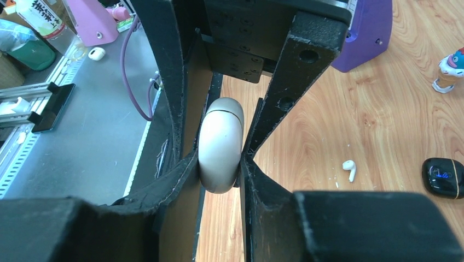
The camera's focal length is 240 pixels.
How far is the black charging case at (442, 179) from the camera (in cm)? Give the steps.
Physical size ≈ 5.1 cm
Edge pixels: (442, 158), (442, 196)
Size in pixels = 196 − 158 = 38 px
Distance = focal length × physical size / size in pixels = 240 × 5.1 / 38 = 32.2 cm
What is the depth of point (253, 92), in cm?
49.3
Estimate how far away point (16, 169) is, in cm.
57.9
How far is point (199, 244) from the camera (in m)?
0.362
